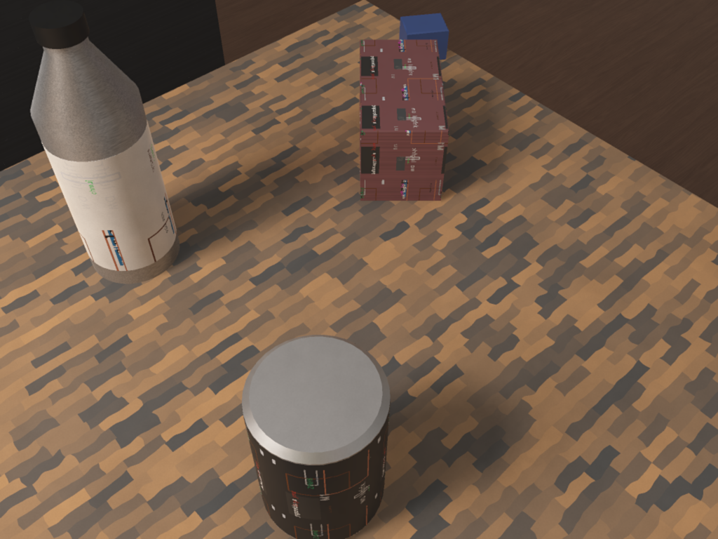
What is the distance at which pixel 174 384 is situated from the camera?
0.497 meters

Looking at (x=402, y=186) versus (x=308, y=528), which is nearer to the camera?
(x=308, y=528)

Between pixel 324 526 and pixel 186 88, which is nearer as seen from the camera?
pixel 324 526

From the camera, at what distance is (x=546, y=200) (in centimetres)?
61.2

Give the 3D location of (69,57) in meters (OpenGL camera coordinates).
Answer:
(-0.167, 0.122, -0.429)

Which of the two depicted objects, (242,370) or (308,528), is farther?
(242,370)

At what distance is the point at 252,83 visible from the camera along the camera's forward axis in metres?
0.713

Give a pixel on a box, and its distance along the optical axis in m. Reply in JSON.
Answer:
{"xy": [402, 121], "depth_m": 0.563}

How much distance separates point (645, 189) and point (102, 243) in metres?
0.433

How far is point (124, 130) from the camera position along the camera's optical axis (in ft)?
1.509

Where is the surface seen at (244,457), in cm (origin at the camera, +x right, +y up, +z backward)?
(-7.1, -11.7, -46.3)

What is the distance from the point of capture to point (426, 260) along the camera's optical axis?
56.9 cm

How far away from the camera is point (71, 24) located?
415 millimetres

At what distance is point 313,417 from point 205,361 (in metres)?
0.172

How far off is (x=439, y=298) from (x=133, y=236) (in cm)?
22.3

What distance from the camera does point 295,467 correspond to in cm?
35.1

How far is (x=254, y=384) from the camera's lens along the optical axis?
0.370m

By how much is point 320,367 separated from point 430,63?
1.082 feet
